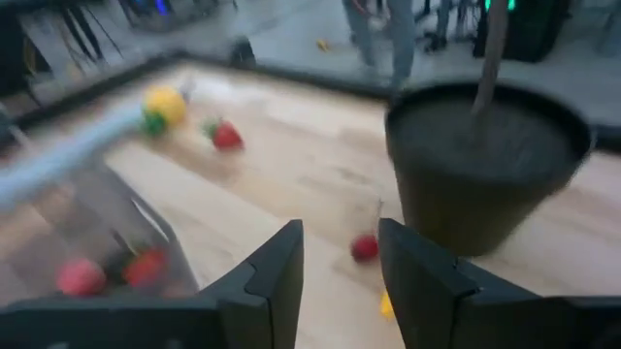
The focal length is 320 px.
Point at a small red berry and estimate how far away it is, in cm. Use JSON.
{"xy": [365, 247], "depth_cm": 24.5}
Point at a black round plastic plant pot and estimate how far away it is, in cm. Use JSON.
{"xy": [464, 208], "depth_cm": 19.5}
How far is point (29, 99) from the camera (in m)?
0.55
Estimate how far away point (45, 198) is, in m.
0.36
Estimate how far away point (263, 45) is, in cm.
322.3
